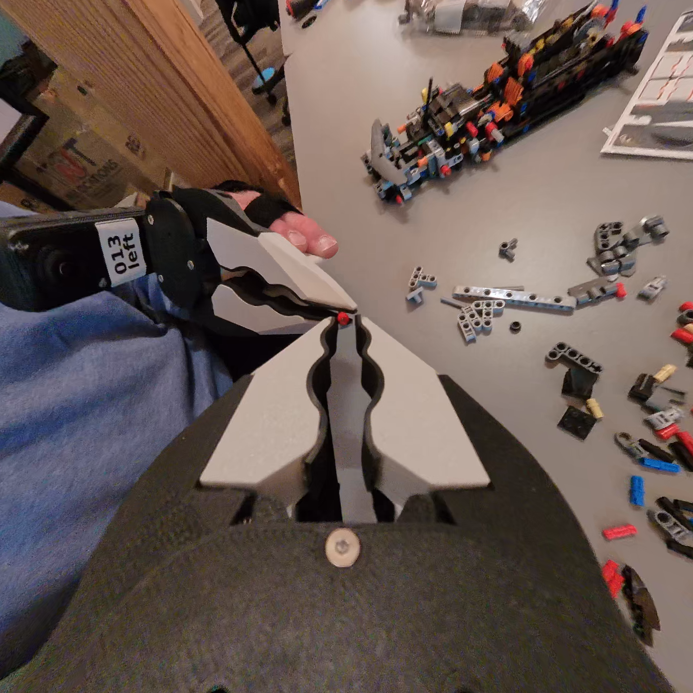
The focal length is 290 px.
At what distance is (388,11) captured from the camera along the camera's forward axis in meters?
0.47

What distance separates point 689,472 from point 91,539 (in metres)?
0.41

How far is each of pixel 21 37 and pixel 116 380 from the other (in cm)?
318.4

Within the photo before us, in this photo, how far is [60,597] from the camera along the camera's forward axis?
0.21m

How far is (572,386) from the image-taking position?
19.1cm

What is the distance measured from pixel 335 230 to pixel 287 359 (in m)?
0.28

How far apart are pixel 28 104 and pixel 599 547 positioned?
885mm

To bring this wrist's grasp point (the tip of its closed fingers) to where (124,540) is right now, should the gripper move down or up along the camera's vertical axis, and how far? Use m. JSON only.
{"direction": "down", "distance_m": 0.051}

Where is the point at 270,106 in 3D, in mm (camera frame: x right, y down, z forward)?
(-566, -1795, 2176)

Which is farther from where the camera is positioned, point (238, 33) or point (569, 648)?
point (238, 33)

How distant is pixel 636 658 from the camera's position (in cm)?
4.1

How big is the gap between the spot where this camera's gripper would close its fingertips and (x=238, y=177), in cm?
66.6

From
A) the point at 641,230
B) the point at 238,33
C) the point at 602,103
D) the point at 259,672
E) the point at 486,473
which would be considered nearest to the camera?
the point at 259,672

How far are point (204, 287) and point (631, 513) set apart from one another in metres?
0.29

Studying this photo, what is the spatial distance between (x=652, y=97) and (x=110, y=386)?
547mm

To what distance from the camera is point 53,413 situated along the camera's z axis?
0.24m

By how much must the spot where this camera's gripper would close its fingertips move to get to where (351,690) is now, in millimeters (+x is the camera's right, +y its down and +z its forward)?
(0, 58, -116)

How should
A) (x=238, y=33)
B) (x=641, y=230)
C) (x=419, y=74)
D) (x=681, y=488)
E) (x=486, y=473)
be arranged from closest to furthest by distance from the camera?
1. (x=486, y=473)
2. (x=681, y=488)
3. (x=641, y=230)
4. (x=419, y=74)
5. (x=238, y=33)

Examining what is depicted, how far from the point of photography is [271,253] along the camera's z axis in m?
0.16

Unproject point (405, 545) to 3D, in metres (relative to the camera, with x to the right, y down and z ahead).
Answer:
(0.010, 0.034, 0.050)

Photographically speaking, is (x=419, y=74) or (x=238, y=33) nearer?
(x=419, y=74)

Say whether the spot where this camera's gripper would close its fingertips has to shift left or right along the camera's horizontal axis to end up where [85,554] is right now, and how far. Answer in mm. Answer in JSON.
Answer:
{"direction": "left", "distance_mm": 201}

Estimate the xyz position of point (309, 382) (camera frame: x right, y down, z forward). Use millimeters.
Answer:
(-12, 11, 91)

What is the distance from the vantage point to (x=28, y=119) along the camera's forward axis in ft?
1.55

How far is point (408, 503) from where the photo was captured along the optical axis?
0.06 m

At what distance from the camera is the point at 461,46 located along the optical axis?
364 mm

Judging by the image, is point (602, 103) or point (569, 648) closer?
point (569, 648)
